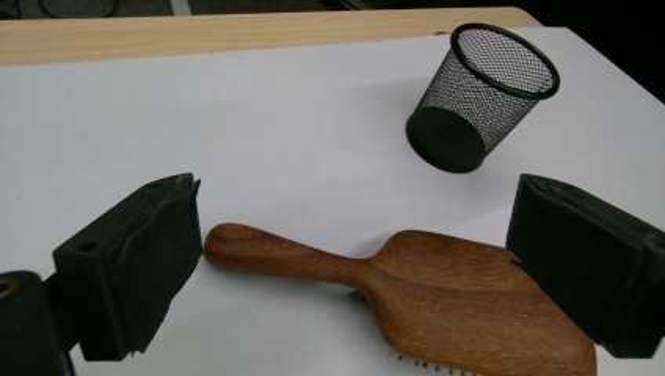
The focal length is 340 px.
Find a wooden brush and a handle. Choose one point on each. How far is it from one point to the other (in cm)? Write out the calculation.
Wooden brush: at (469, 318), depth ≈ 19.6 cm
Handle: at (243, 248), depth ≈ 20.9 cm
Offset in the image plane ≈ 13.9 cm
Depth offset = 20.9 − 19.6 = 1.3 cm
Total distance = √(offset in the image plane² + depth offset²) = √(13.9² + 1.3²) = 14.0 cm
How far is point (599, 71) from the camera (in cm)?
51.3
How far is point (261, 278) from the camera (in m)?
0.22
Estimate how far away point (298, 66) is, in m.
0.35
